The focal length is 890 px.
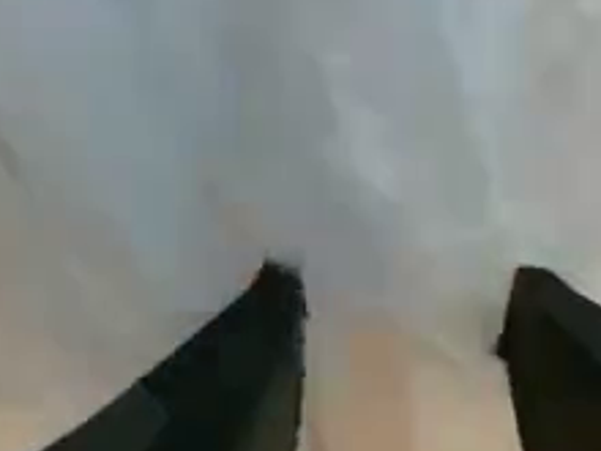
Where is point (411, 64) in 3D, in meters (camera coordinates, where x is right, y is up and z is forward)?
(0.013, 0.018, 0.100)

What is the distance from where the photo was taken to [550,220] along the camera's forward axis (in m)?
0.11

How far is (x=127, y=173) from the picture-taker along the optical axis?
102mm

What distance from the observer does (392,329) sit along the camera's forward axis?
11.2cm

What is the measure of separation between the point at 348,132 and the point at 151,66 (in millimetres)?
23

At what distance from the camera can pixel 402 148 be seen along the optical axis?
0.10 meters

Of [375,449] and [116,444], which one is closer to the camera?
[116,444]

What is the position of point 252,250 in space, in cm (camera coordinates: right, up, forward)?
(-0.6, -0.3, 10.6)

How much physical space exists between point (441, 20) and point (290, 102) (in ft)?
0.06

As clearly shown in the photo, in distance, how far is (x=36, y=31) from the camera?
3.76 inches

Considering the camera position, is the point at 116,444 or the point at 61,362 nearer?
the point at 116,444

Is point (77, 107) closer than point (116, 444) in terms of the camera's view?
No

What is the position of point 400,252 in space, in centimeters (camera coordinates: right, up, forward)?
(1.2, -0.3, 10.8)

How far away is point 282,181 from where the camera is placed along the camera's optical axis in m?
0.10

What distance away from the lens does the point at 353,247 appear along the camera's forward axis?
0.11m

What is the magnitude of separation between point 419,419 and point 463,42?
0.05 m

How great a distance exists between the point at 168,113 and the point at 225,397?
0.128 feet

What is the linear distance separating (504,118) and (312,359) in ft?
0.12

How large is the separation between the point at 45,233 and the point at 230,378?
39 millimetres

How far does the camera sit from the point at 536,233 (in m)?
0.11

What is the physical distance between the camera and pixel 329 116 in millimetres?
101
